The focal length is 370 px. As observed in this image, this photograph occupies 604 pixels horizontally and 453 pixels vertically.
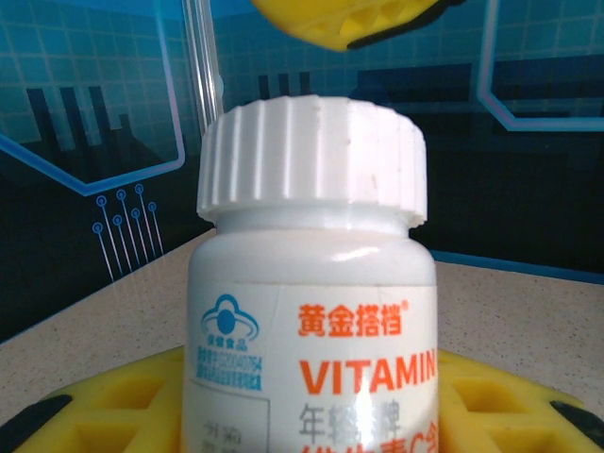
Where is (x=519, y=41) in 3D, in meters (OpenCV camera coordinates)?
(0.294, -0.250, 0.491)

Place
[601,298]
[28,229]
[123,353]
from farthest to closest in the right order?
[28,229] > [601,298] > [123,353]

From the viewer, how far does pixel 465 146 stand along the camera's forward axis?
566 millimetres

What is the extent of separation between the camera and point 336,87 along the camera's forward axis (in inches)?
24.74

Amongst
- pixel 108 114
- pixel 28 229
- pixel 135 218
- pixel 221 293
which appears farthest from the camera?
pixel 135 218

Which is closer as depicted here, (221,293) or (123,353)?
(221,293)

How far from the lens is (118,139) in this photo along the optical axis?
1.960 ft

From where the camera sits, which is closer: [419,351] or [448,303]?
[419,351]

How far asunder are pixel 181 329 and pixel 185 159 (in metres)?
0.384

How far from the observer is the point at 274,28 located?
64.3 cm

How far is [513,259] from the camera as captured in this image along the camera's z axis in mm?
589

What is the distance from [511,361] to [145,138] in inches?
24.83

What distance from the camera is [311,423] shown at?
4.3cm

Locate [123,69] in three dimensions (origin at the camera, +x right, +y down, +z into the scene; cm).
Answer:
(-29.0, -25.4, 59.0)

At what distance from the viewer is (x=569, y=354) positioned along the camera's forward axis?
376 mm

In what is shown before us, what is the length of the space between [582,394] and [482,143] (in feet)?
1.173

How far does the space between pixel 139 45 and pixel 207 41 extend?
136 millimetres

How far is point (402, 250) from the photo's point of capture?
51 millimetres

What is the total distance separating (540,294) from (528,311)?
0.166 ft

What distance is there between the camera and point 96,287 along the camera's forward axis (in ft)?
1.940

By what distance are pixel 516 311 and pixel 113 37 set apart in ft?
2.296

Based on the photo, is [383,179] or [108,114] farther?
[108,114]

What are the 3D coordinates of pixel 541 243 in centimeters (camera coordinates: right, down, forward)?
(37.0, 2.8, 56.3)
